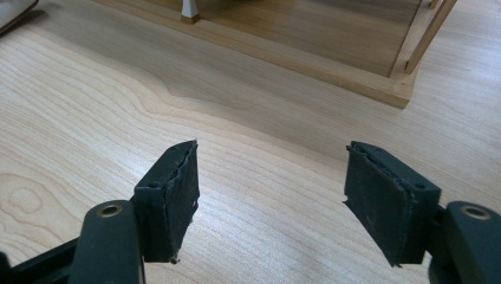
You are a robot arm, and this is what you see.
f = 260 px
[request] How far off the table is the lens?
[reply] 5.7 inches
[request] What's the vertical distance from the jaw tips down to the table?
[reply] 2.0 inches
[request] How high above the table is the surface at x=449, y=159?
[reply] 0.0 inches
